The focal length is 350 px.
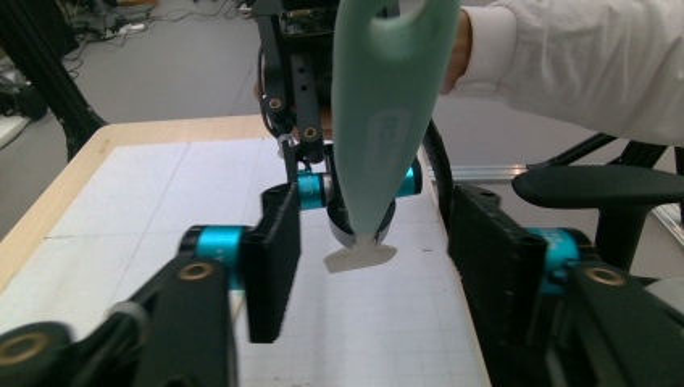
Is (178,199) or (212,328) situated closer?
(212,328)

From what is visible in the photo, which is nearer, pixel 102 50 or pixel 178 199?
pixel 178 199

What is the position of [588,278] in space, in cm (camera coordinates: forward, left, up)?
(7.1, -5.0, -1.7)

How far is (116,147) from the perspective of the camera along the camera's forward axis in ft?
1.908

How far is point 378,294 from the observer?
36.7cm

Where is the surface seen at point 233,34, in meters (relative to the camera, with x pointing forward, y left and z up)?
(2.562, 0.802, 1.165)

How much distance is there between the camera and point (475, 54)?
0.255 m

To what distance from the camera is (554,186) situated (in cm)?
45.1

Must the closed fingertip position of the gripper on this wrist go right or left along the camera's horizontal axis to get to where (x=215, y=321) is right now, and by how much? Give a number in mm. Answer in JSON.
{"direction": "left", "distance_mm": 30}

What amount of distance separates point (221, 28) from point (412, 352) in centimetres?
292.8

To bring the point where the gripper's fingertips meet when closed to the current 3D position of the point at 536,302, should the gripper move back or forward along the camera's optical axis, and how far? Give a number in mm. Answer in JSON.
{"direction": "back", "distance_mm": 31}

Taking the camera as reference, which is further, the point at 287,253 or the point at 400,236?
the point at 400,236

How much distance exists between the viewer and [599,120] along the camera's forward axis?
1.023 feet

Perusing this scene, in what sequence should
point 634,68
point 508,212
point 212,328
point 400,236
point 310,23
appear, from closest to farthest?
point 212,328 → point 310,23 → point 634,68 → point 400,236 → point 508,212

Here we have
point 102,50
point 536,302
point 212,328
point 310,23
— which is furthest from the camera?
point 102,50

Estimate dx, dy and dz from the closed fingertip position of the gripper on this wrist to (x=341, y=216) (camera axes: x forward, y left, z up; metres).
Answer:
(0.029, 0.010, -0.002)

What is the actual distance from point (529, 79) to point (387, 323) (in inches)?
9.88

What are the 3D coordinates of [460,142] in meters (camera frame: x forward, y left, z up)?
(1.512, -0.511, 0.218)

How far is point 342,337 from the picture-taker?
1.101 ft

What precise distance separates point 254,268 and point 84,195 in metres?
0.547

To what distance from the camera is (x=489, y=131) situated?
1.558 m

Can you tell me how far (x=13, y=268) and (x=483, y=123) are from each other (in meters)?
1.635

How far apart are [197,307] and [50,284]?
1.517ft

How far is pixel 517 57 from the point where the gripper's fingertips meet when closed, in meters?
0.223

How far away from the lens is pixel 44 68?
1.091 meters

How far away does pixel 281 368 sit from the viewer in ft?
1.045

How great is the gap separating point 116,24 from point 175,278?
346.5cm
